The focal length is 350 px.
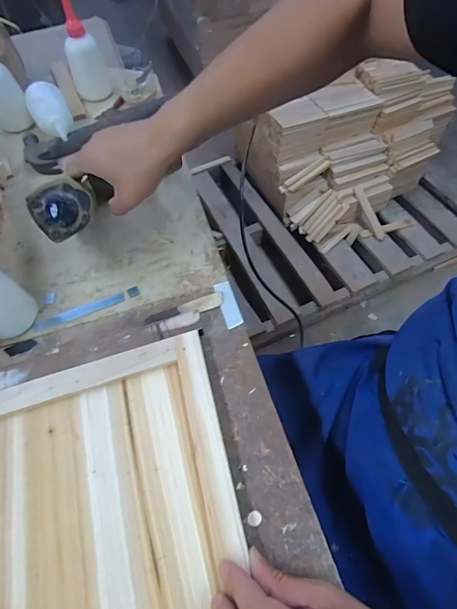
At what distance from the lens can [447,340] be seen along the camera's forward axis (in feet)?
1.106

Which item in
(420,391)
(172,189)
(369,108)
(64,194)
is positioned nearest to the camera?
(420,391)

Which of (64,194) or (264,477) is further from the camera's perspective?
(64,194)

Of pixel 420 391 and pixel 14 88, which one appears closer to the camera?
pixel 420 391

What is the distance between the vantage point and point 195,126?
0.357m

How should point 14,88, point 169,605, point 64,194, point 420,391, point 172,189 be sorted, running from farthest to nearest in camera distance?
point 14,88 > point 172,189 > point 64,194 > point 420,391 > point 169,605

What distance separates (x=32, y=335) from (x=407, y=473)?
0.438 m

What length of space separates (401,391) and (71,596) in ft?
1.122

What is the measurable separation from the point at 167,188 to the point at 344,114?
86.3 centimetres

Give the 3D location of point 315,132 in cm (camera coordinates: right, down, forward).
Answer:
(28.0, -55.5, 114.2)

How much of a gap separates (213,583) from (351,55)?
493 mm

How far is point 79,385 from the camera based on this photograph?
0.369 metres

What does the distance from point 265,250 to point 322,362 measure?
85.0 centimetres

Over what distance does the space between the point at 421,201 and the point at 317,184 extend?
44.9 centimetres

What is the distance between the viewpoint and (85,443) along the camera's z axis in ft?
1.143

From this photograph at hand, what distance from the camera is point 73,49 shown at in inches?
23.37

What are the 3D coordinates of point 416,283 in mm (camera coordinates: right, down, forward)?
(667, -76, 1255)

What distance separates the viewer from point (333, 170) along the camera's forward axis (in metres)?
1.171

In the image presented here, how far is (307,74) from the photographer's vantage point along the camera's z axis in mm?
357

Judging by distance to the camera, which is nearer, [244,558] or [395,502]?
[244,558]

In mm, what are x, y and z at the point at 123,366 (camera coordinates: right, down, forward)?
(-111, 66, 376)

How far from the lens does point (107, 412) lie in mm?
363

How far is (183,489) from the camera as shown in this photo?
32.3cm
